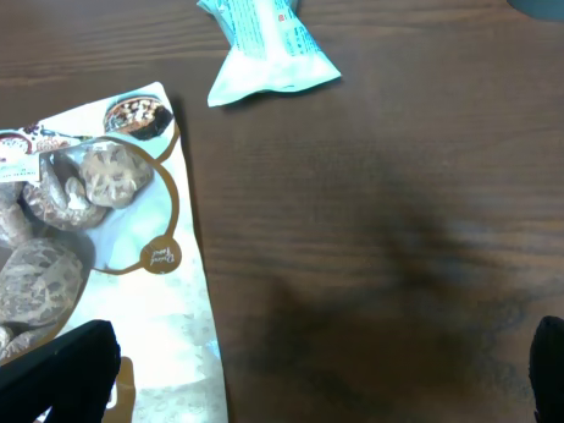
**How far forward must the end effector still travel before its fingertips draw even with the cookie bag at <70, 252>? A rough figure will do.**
Approximately 4 inches.

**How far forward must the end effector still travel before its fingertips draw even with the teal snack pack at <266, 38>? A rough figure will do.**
Approximately 8 inches.

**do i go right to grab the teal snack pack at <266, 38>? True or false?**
false

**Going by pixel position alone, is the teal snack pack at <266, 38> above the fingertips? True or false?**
True.

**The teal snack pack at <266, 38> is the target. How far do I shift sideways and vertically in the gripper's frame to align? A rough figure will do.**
Move the gripper 1 inch to the left and 2 inches up.

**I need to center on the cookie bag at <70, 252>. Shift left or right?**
Pretty sure it's left.

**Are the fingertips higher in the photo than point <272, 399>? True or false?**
True.

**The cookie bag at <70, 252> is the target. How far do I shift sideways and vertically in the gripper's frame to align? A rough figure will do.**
The sideways and vertical offset from the gripper's axis to the cookie bag at <70, 252> is 5 inches left and 2 inches down.

